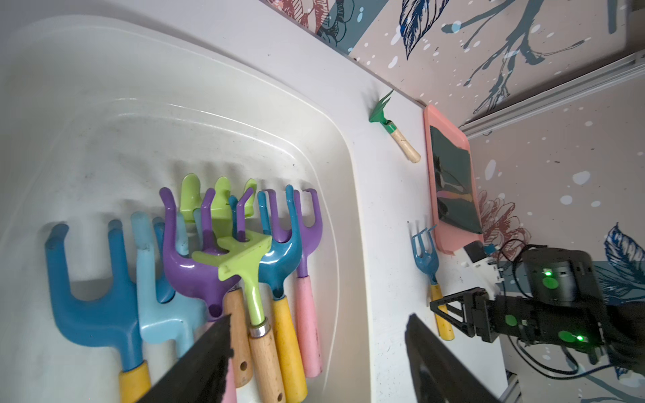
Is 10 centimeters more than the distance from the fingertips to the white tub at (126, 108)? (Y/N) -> N.
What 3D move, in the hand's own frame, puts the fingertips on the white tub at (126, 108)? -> Left 17.7 centimeters, up 6.2 centimeters, forward 15.8 centimeters.
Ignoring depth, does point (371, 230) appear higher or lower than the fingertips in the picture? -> Higher.
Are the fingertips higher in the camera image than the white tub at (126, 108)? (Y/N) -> N.
